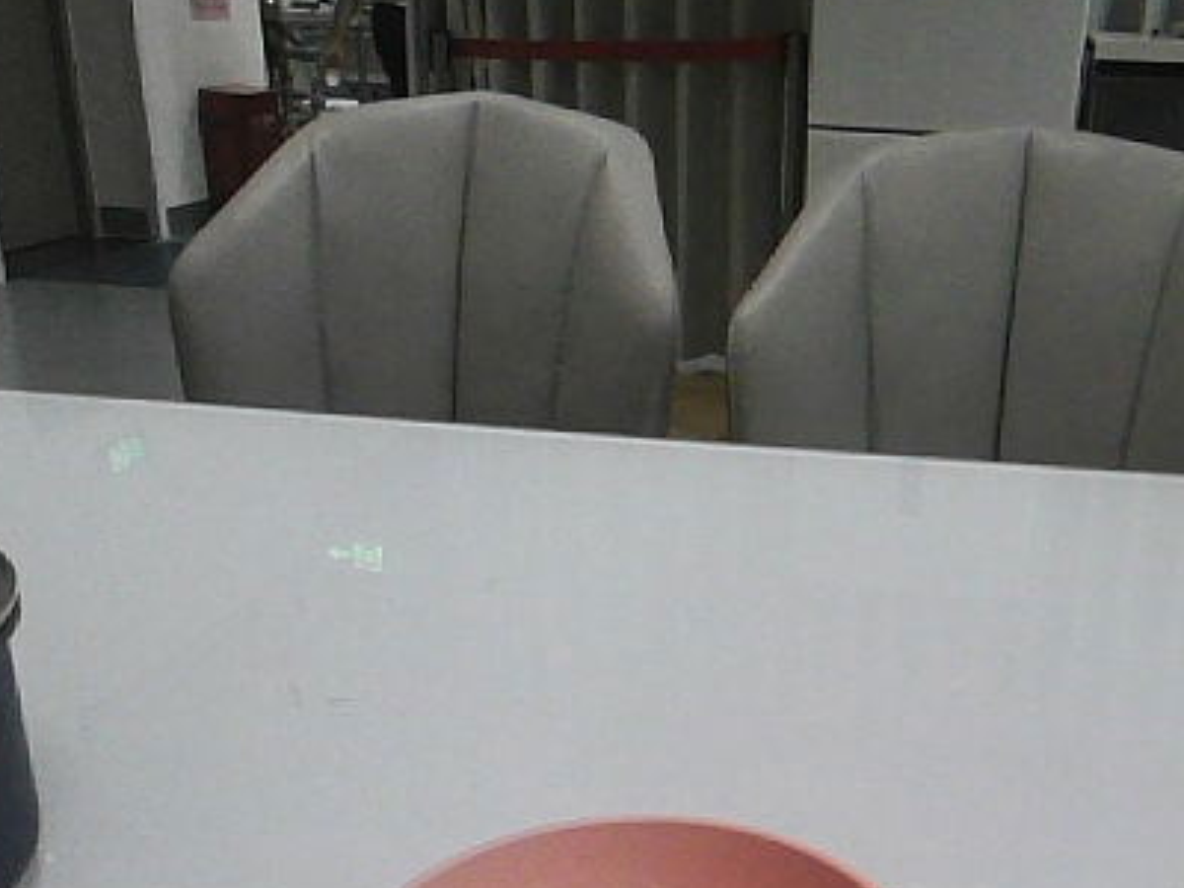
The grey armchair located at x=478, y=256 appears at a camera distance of 1290 mm.
